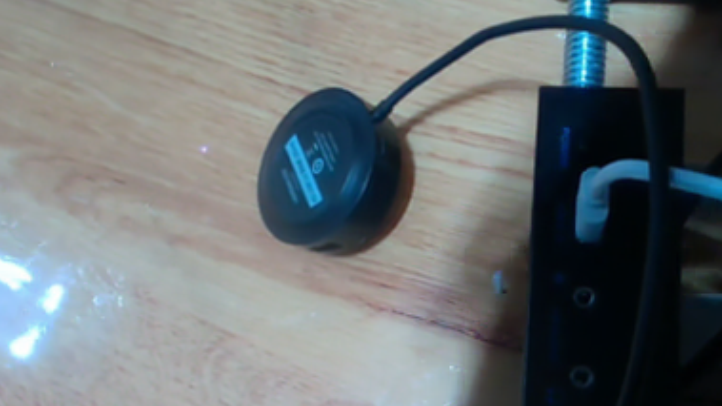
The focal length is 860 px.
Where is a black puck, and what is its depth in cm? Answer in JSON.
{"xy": [330, 164], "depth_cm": 30.8}
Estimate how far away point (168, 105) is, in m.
0.360
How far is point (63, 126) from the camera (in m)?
0.363
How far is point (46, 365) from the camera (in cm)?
34.2
